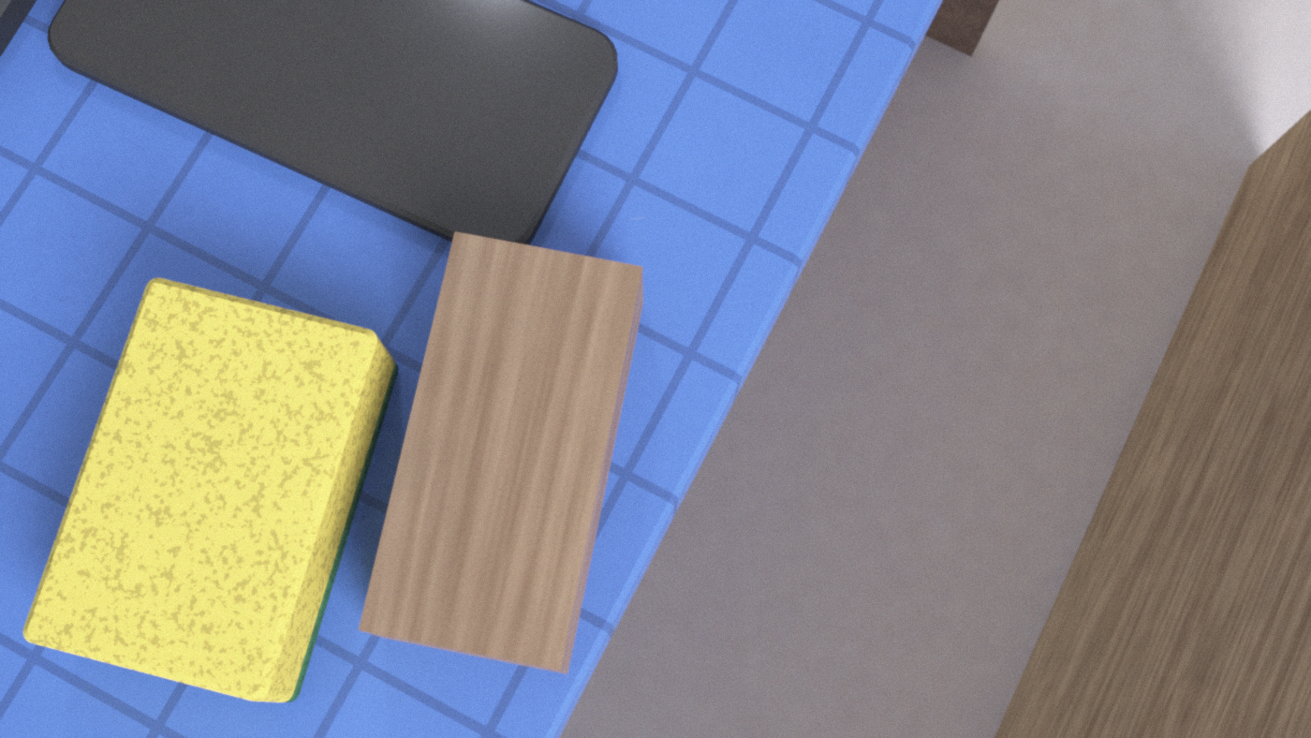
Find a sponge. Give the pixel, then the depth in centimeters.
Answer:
(216, 494), 34.7 centimeters

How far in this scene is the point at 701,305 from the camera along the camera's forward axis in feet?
1.299

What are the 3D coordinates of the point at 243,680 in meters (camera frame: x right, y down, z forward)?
(-0.100, 0.076, 0.335)

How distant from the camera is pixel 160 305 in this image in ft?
1.176

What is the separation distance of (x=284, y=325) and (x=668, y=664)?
95.3 centimetres

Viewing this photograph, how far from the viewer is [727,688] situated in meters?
1.256

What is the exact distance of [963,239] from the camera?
136.4 cm

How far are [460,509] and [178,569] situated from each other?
0.071 m

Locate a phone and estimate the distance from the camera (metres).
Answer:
[368, 94], 0.402 metres

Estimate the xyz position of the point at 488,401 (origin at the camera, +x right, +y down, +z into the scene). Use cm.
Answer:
(-4.3, 0.8, 35.4)

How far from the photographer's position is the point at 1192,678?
0.848 metres

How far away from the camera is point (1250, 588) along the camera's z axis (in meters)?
0.828

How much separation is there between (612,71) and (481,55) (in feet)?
0.127

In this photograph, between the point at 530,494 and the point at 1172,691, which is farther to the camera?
the point at 1172,691

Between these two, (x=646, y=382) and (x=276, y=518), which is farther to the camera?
(x=646, y=382)

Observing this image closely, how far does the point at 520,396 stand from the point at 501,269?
3.5 centimetres

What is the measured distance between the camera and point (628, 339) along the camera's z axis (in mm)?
362

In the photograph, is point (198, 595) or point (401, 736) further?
point (401, 736)

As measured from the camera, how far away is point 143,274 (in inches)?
15.63
